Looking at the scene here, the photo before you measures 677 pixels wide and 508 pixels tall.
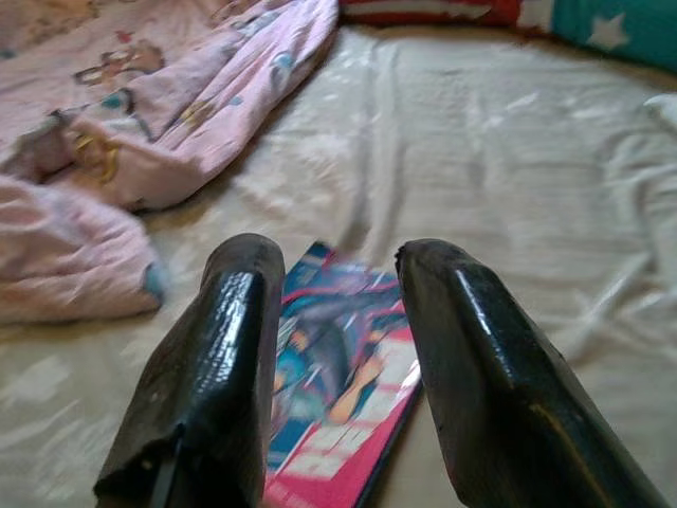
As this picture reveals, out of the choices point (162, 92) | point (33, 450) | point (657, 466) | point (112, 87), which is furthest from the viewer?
point (112, 87)

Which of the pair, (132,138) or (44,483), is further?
(132,138)

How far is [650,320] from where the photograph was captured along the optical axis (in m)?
0.345

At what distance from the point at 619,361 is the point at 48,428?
1.420 ft

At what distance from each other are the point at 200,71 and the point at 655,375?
0.713 meters

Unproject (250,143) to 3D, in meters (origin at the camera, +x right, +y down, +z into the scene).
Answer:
(-0.118, -0.149, 0.598)

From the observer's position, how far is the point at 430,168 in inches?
20.98

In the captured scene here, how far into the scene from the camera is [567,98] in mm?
634

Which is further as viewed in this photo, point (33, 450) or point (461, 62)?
point (461, 62)

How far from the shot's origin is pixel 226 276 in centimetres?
7.2

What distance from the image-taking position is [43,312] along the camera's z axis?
0.375 meters

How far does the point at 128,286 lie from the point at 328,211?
8.58 inches

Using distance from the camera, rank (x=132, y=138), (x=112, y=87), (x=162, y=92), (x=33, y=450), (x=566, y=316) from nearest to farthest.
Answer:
(x=33, y=450), (x=566, y=316), (x=132, y=138), (x=162, y=92), (x=112, y=87)

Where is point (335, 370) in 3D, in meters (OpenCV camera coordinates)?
(0.001, 0.093, 0.324)

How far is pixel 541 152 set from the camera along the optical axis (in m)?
0.542

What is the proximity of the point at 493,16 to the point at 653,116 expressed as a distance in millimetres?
399

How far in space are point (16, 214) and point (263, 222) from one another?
0.233 metres

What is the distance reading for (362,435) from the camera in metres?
0.286

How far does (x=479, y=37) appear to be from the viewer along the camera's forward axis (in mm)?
821

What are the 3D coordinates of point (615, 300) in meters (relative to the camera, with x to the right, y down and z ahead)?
(0.244, 0.044, 0.363)

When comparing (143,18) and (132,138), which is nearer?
(132,138)

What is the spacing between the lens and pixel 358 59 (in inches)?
31.41

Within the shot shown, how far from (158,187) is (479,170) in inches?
15.07
